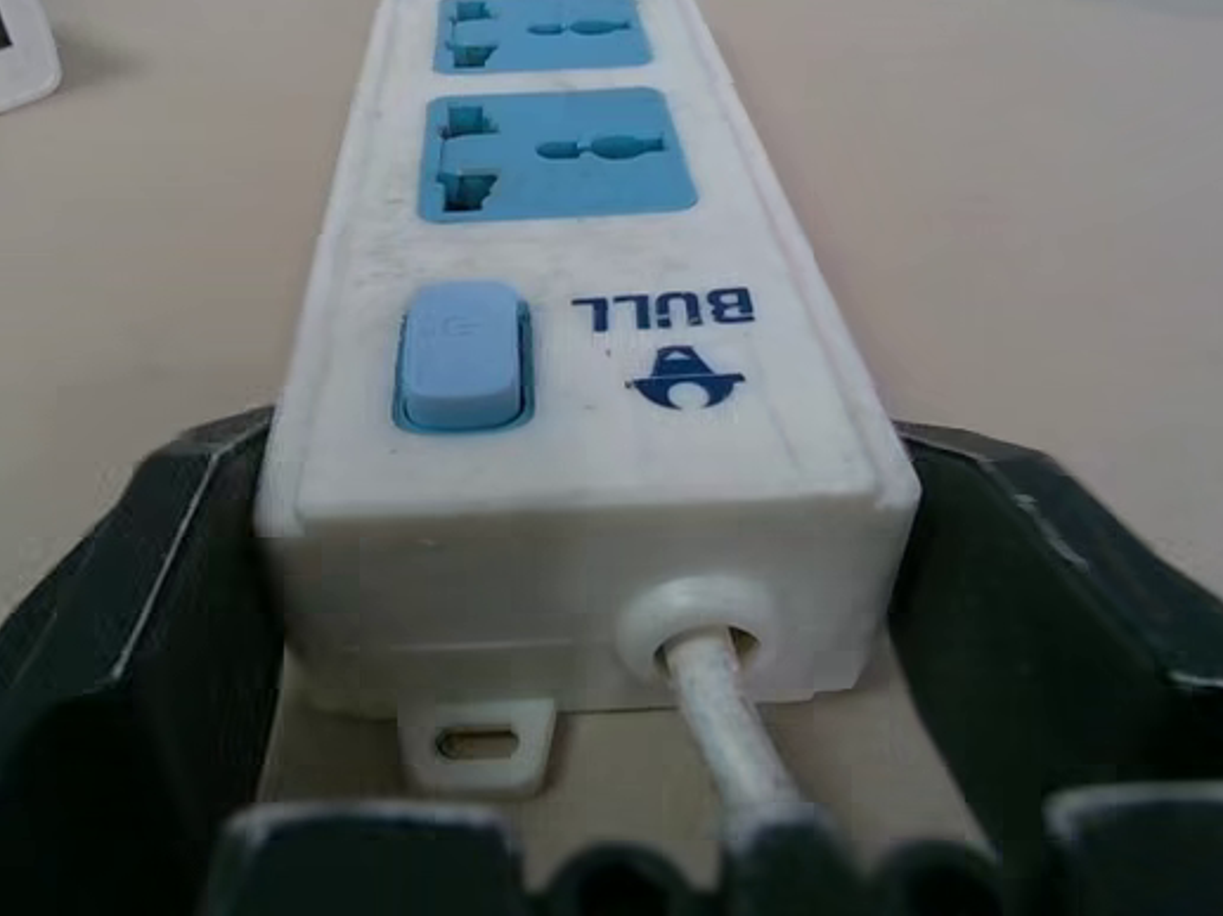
(1) With a close-up lens at one fixed working distance, which of the power strip or the blue-grey switch would take less scanning to image completely?
Solution: the blue-grey switch
(2) If the arm's fingers were set just wide enough for the power strip, would they be too narrow for the blue-grey switch?
Solution: no
